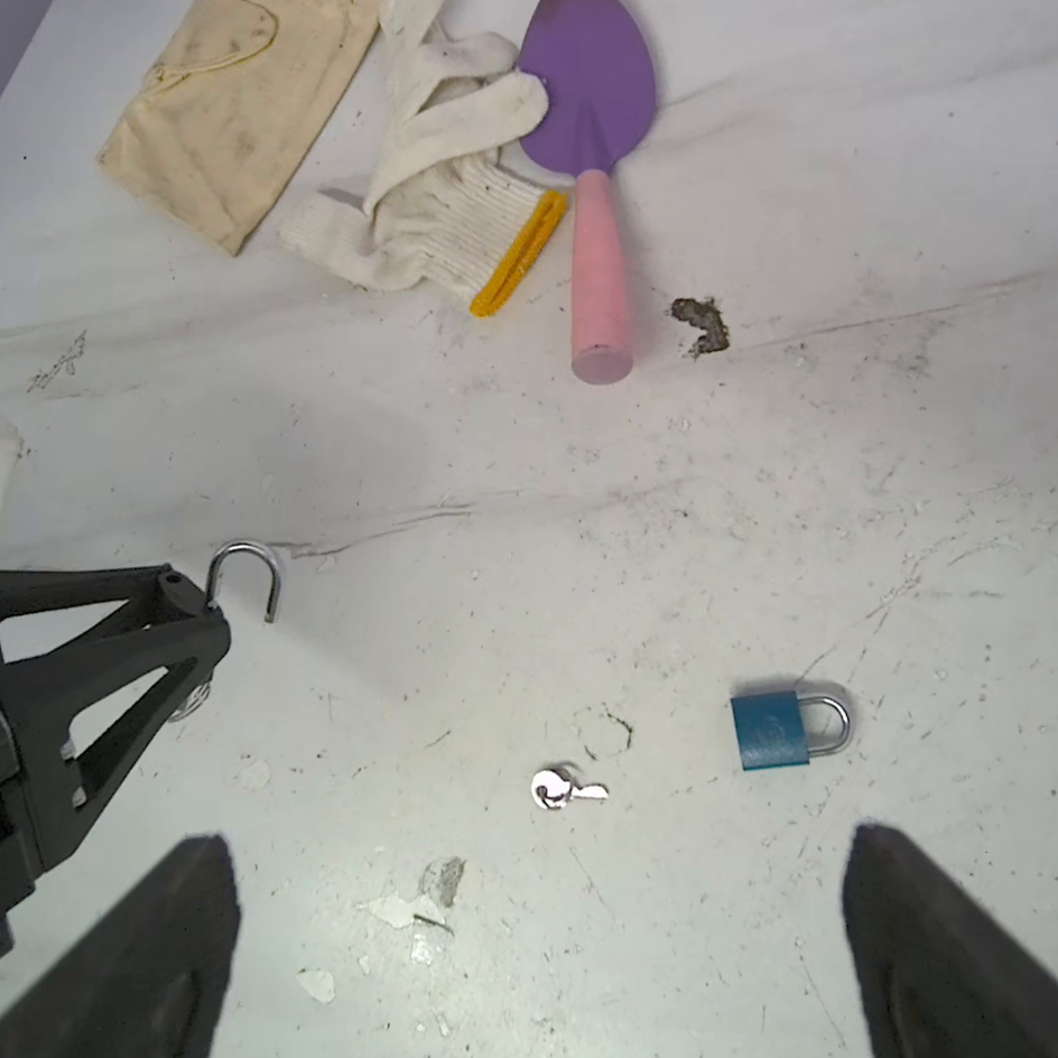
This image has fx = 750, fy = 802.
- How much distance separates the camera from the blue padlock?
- 27.9 centimetres
